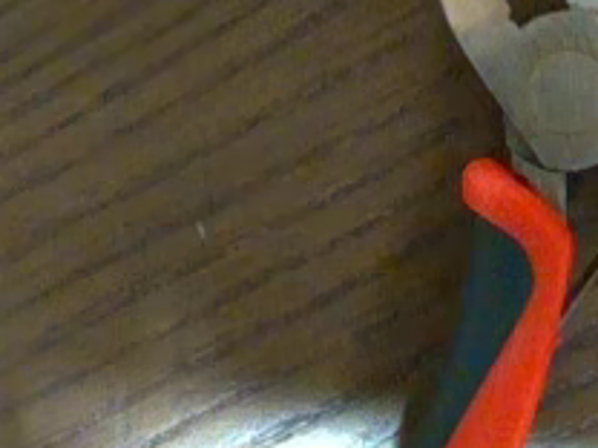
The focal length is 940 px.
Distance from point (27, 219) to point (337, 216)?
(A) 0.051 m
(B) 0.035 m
B
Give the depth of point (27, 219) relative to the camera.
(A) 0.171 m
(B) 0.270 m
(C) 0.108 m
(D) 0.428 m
C
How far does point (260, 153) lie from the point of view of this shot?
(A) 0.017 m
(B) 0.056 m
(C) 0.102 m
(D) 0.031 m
C
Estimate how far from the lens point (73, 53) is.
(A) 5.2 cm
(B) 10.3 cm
B
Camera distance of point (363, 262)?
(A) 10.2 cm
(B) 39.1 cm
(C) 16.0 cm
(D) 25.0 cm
A
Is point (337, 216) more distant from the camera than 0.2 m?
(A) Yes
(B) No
B
